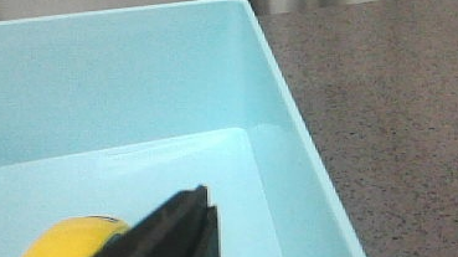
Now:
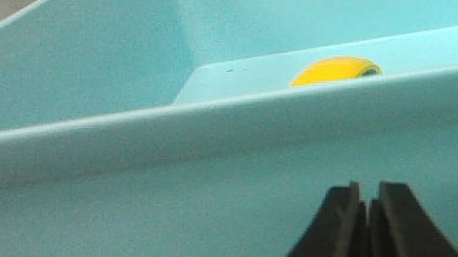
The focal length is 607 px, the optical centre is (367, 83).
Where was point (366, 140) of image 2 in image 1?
out of view
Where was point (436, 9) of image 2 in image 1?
[199, 113]
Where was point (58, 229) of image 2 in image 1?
out of view
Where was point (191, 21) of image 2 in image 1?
out of view
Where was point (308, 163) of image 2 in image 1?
out of view
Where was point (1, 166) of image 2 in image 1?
out of view
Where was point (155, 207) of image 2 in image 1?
out of view
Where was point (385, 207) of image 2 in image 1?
on the gripper
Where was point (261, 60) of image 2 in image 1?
out of view
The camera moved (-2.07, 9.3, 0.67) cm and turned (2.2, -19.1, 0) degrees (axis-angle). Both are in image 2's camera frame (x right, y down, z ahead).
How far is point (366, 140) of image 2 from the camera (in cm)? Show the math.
Match in image 1: out of view, so can't triangulate
Estimated depth ≈ 14.5 cm
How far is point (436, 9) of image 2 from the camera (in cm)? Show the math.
Match in image 1: (199, 113)
Lens distortion: small
With the camera's turn undone = (199, 113) rotated by (-2.2, 19.1, 0) degrees = (405, 135)
Parallax in y = 135 − 9 = 126 px
Pixels from centre = 135 − 83 = 52 px
Depth = (focal length × move down − pixels from centre × move ahead) / parallax = (607 × 9.3 − 52 × 0.67) / 126 = (5645.1 − 34.84) / 126 = 5610.26 / 126 = 44.5 cm
